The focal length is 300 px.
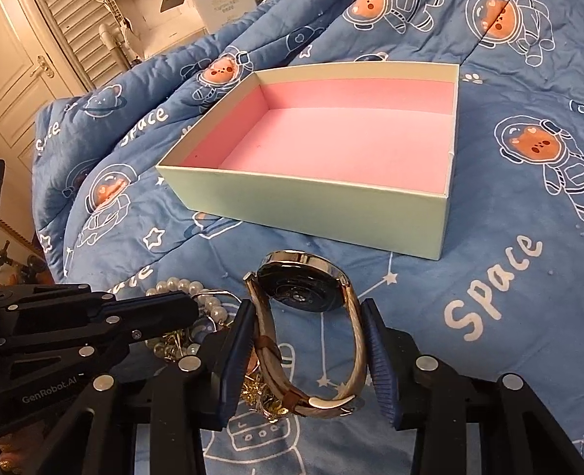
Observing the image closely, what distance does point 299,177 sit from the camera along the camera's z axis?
0.14 meters

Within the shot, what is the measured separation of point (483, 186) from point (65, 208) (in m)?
0.48

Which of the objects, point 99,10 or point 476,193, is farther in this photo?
point 99,10

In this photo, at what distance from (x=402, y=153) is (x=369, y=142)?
0.03m

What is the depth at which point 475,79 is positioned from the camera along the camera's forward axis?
22.8 cm

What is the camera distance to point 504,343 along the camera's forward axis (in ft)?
0.35

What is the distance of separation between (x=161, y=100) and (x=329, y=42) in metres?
0.22

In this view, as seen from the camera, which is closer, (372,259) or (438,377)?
(438,377)

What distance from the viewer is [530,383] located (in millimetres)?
91

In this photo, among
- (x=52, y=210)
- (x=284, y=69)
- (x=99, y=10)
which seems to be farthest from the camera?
(x=99, y=10)

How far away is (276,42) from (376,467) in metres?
0.39

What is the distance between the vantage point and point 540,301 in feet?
0.36

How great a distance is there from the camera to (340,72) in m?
0.23

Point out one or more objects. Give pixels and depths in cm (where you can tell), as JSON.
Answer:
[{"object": "watch", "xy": [302, 289], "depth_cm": 12.3}, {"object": "rumpled blue quilt", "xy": [550, 304], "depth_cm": 10.6}, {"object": "gold chain", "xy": [258, 394]}, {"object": "open box", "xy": [307, 207], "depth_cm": 16.1}, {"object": "pearl bracelet", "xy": [175, 287]}]

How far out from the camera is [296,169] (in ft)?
0.75

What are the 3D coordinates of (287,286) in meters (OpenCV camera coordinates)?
(-0.002, 0.020, 0.125)

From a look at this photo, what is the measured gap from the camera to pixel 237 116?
10.54 inches

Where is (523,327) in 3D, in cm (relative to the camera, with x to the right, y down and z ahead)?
(11.0, 4.4, 10.7)
